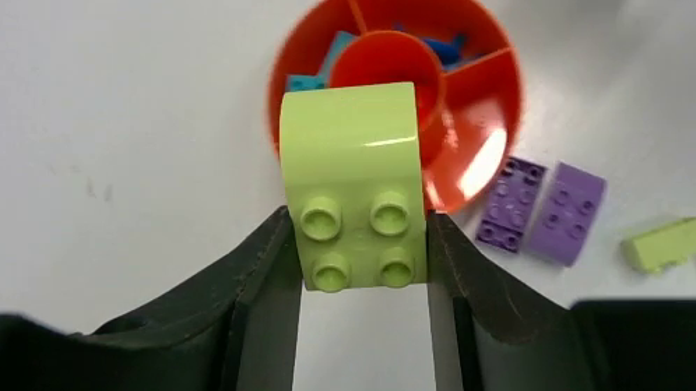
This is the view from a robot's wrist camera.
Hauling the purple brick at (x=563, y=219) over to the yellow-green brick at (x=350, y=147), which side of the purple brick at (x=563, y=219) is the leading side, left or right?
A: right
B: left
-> B
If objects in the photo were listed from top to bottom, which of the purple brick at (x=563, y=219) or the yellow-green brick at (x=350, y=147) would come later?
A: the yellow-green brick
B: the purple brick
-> B
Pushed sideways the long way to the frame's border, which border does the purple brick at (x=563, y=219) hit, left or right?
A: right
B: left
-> B
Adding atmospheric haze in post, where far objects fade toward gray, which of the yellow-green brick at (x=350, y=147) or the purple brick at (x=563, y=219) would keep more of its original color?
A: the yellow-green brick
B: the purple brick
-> A
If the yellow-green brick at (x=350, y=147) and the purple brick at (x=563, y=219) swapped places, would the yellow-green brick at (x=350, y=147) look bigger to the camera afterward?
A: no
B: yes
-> A
